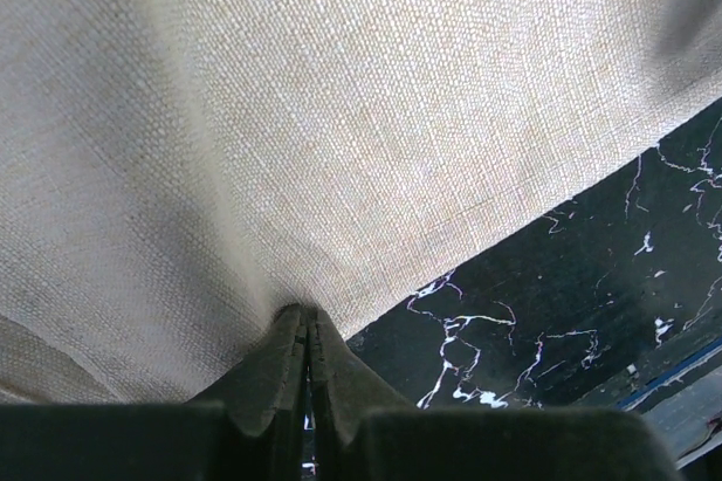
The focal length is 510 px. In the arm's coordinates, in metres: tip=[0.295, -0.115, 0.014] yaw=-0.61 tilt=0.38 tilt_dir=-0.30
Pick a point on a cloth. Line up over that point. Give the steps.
Cloth: at (152, 152)
Where the gripper would land: (304, 311)
Gap right in the image ≈ -0.032 m
Gap up in the image ≈ 0.063 m
Image right, in the arm's axes = (cos(yaw), sin(yaw)) = (cos(-0.61), sin(-0.61)) = (0.820, -0.573)
Image up, in the arm's axes = (-sin(yaw), cos(yaw)) = (0.573, 0.820)
Move = gap right * image right + gap up * image up = -0.032 * (0.820, -0.573) + 0.063 * (0.573, 0.820) = (0.010, 0.070) m
New position = tip + move = (0.295, -0.115) + (0.010, 0.070) = (0.305, -0.045) m
Length of the move = sqrt(0.010^2 + 0.070^2) = 0.071 m
Lined up already (within 0.02 m)? 0.071 >= 0.02, so no
